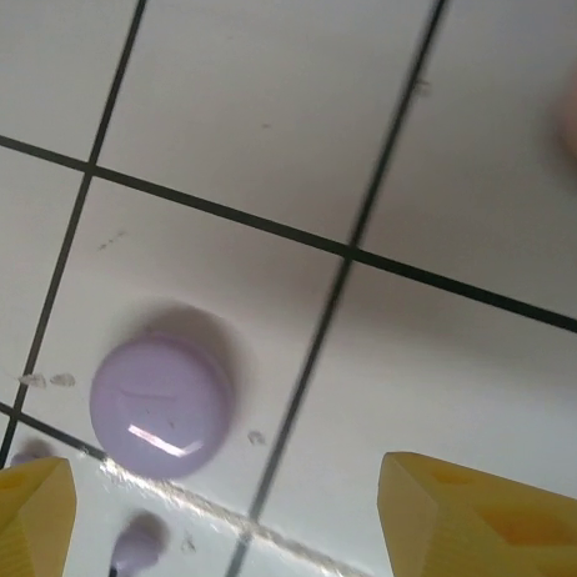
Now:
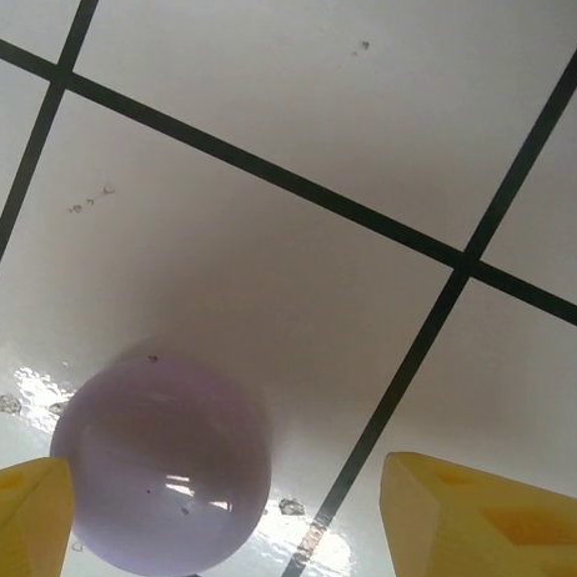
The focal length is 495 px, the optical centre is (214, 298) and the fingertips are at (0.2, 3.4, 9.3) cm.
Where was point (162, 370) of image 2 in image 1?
[156, 340]
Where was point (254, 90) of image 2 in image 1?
[206, 162]
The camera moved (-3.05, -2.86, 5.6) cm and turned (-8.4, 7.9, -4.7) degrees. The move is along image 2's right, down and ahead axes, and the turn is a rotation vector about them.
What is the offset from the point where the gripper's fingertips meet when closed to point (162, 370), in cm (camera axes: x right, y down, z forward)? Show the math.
Match in image 1: (156, 340)
Lens distortion: small
Corrected for the turn = (156, 340) rotated by (8.4, -7.9, 4.7) degrees = (85, 260)
Shift in y = 260 - 370 = -110 px
Pixels from centre = 260 - 298 = -38 px
Depth = (focal length · move down - pixels from centre · move ahead) / shift = (495 · (-2.86) - (-38) · 5.6) / (-110) = (-1415.7 - (-212.8)) / (-110) = -1202.9 / (-110) = 10.9 cm
Right of the camera = (x - centre x) · depth / focal length = (162 - 214) · 10.9 / 495 = -1.1 cm
Down from the camera = (y - centre y) · depth / focal length = (370 - 298) · 10.9 / 495 = 1.6 cm
Offset = (right, down, depth) - fingertips = (-1.1, 1.6, 10.9) - (0.2, 3.4, 9.3) = (-1.3, -1.8, 1.6) cm
Is that point where the fingertips would close? no
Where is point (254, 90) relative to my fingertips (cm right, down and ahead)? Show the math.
Match in image 1: (206, 162)
Lens distortion: small
Corrected for the turn = (206, 162) rotated by (8.4, -7.9, 4.7) degrees = (150, 75)
Shift in x = 150 - 254 = -104 px
Pixels from centre = 150 - 214 = -64 px
Depth = (focal length · move right - pixels from centre · move ahead) / shift = (495 · (-3.05) - (-64) · 5.6) / (-104) = (-1509.75 - (-358.4)) / (-104) = -1151.35 / (-104) = 11.1 cm
Right of the camera = (x - centre x) · depth / focal length = (254 - 214) · 11.1 / 495 = 0.9 cm
Down from the camera = (y - centre y) · depth / focal length = (90 - 298) · 11.1 / 495 = -4.7 cm
Offset = (right, down, depth) - fingertips = (0.9, -4.7, 11.1) - (0.2, 3.4, 9.3) = (0.7, -8.1, 1.8) cm
Is that point where the fingertips would close? no
